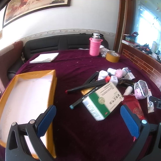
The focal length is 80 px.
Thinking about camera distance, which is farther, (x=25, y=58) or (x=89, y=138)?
(x=25, y=58)

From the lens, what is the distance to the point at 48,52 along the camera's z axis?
25.89 inches

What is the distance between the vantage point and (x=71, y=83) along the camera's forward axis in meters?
0.31

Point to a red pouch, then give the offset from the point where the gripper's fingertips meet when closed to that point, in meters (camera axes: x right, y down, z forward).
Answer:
(136,109), offset (0.162, 0.050, 0.050)

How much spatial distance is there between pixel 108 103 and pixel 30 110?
9.36 inches

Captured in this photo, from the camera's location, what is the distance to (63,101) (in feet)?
0.77

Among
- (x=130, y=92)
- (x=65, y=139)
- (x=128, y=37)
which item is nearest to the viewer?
(x=65, y=139)

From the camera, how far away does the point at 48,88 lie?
278 millimetres

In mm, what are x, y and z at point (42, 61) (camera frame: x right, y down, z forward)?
(-264, -131, 470)

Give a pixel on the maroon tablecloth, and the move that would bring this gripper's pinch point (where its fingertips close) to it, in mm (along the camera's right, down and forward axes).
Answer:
(82,126), offset (-9, 77, 43)

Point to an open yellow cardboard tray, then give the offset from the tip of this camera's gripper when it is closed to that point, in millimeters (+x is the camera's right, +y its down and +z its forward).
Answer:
(24, 99), offset (-226, 25, 94)

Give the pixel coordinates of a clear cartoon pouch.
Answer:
(141, 89)

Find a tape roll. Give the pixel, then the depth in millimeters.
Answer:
(112, 56), 482 millimeters

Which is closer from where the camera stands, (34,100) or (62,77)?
(34,100)

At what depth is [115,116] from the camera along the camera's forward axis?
0.19 m

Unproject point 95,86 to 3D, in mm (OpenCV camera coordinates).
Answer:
(53, 20, 264)

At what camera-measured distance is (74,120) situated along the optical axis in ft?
0.61

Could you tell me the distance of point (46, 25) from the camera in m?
1.20

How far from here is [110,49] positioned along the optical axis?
178.5 centimetres

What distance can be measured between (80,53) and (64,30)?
1.21 meters

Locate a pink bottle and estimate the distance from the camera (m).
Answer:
(94, 46), 0.524 m

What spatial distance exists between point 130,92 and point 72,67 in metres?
0.31

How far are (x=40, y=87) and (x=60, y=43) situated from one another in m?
1.27
